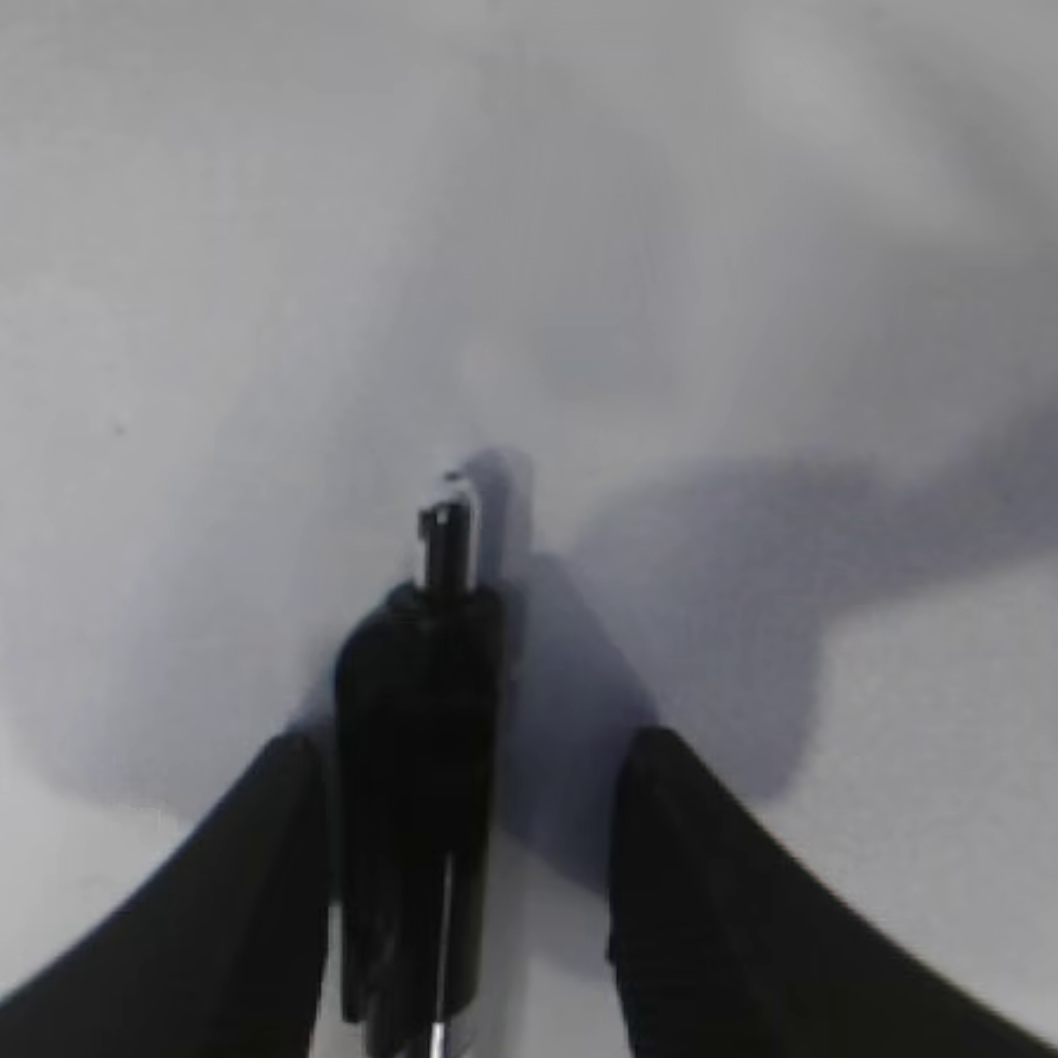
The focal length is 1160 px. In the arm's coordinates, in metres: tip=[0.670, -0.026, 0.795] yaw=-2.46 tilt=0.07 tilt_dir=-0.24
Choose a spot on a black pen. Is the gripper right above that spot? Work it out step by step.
Black pen: at (419, 830)
Going straight down, the gripper lands at: (463, 764)
Gap right in the picture ≈ -0.004 m
Gap up in the picture ≈ 0.000 m
Picture right, in the arm's axes = (cos(yaw), sin(yaw)) = (cos(-2.46), sin(-2.46)) = (-0.777, -0.630)
Picture up, in the arm's axes = (-sin(yaw), cos(yaw)) = (0.630, -0.777)
Move = gap right × picture right + gap up × picture up = -0.004 × (-0.777, -0.630) + 0.000 × (0.630, -0.777) = (0.003, 0.003) m
Goal = tip + move = (0.670, -0.026) + (0.003, 0.003) = (0.673, -0.023) m
Distance to move = √(0.003² + 0.003²) = 0.004 m
Lined up (within 0.02 m)? 0.004 < 0.02, so yes
